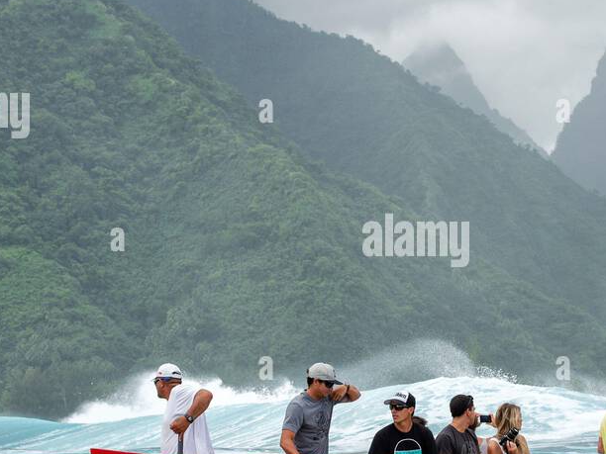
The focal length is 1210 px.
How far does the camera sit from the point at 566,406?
43.3m

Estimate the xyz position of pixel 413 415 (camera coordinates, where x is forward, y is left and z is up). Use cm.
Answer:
(968, -89, -153)

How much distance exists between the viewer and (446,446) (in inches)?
393

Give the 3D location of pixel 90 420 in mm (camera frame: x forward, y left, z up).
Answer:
(77885, 13438, -12366)

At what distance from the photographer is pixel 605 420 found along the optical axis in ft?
32.2

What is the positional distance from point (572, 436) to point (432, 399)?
6.59 metres

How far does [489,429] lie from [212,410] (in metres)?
28.8

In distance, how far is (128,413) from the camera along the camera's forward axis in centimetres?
7857

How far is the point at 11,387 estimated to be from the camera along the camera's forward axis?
3162 inches

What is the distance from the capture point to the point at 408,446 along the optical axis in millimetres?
9544

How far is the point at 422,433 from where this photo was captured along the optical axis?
963 centimetres

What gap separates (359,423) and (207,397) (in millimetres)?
30988

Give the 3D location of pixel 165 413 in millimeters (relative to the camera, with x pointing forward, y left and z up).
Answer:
(10376, 1162, -1596)

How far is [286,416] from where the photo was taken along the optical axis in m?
9.55

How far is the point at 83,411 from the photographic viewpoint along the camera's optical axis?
79921mm
